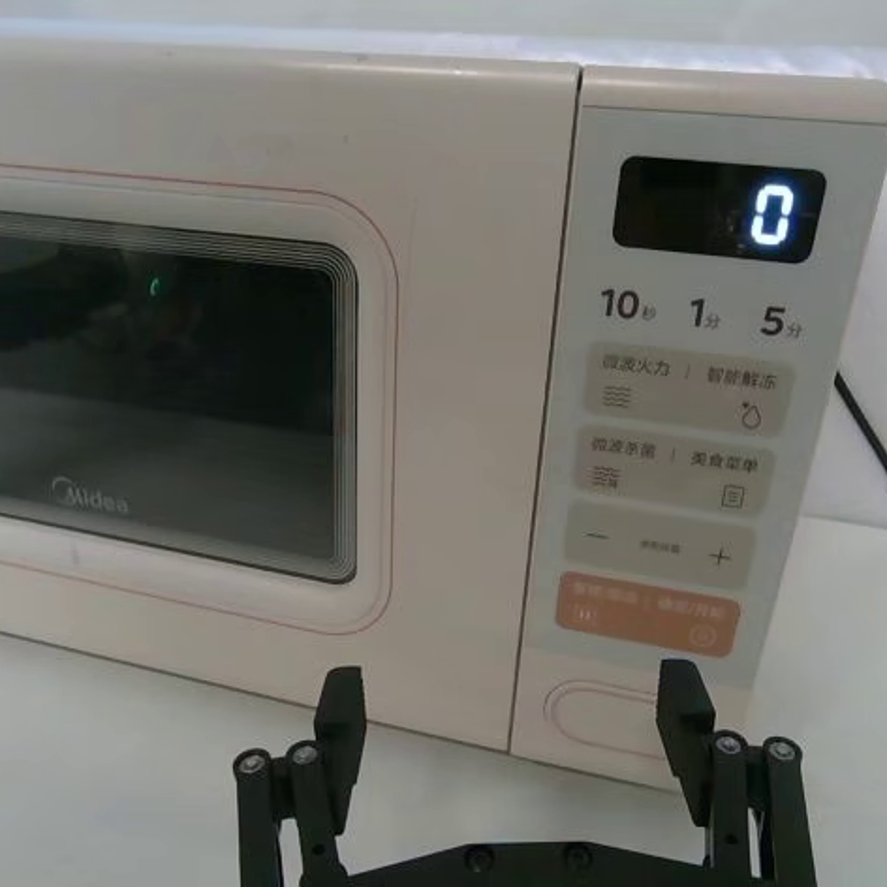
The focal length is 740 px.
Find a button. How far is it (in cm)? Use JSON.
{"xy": [730, 393], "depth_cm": 21.6}
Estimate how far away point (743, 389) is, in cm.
21.5
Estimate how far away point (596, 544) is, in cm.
24.3
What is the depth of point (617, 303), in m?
0.214
